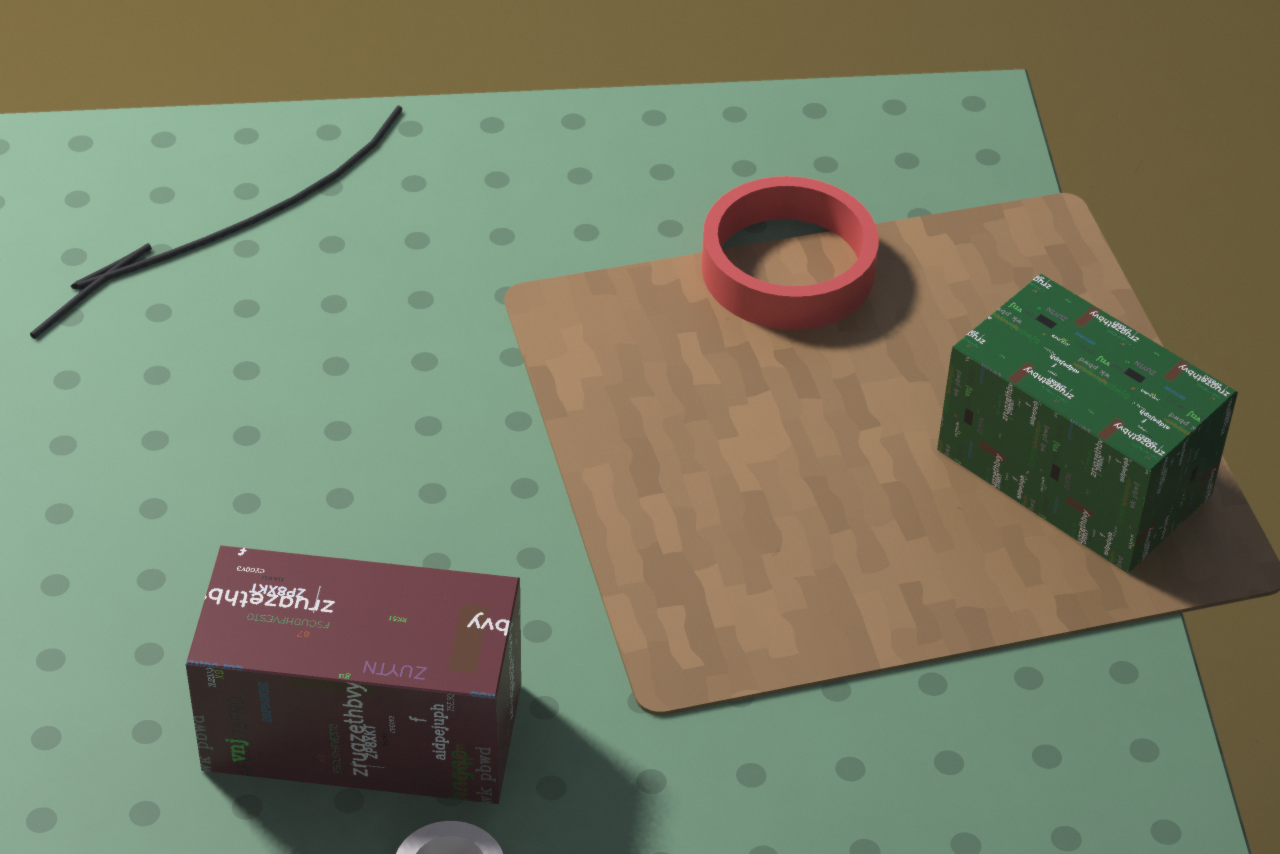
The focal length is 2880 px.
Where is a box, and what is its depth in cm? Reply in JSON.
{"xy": [356, 674], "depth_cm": 122.4}
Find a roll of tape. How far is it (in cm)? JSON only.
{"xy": [781, 298], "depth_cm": 146.1}
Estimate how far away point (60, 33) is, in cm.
269.8
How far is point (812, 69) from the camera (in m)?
2.687
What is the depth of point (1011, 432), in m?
1.372
